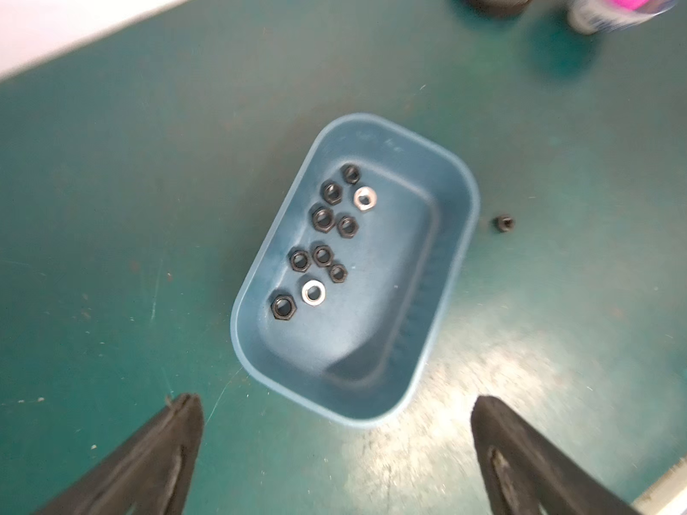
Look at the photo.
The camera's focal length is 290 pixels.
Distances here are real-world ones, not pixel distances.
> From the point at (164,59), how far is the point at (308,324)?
13.0 in
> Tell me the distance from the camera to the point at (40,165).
11.7 in
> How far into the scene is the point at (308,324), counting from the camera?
11.7 in
